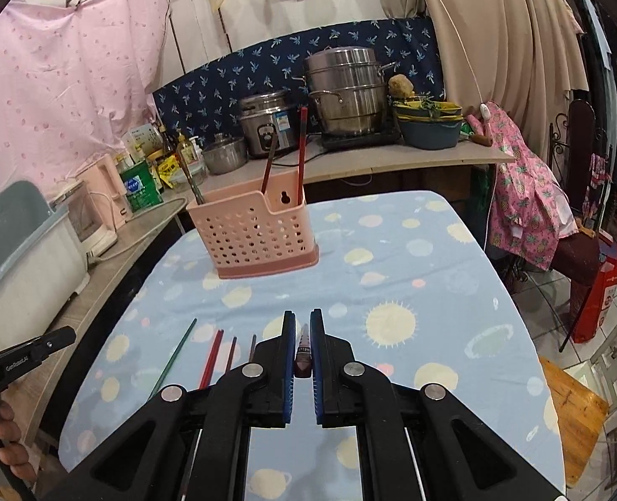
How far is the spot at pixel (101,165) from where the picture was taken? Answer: 59.7 cm.
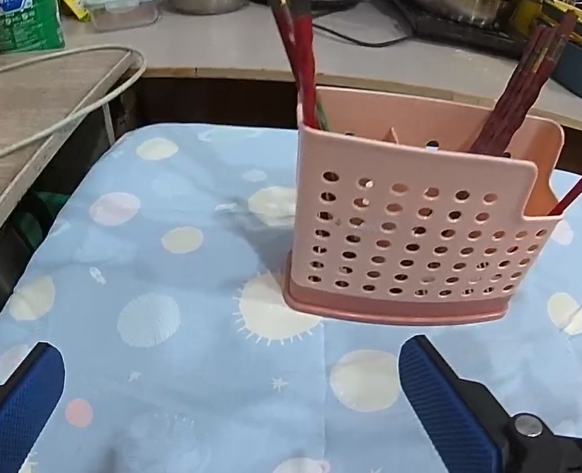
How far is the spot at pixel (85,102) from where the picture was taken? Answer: 38.1 cm.
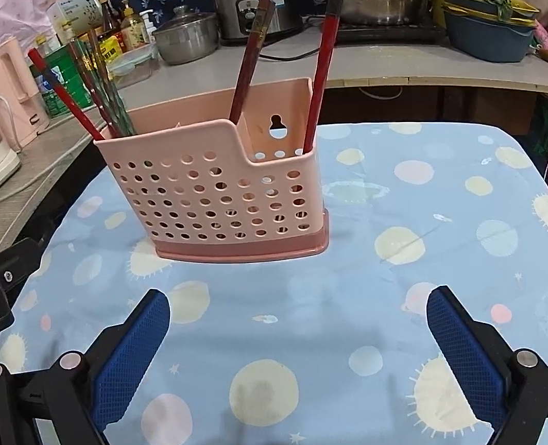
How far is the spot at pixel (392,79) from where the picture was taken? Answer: 48.4 cm.
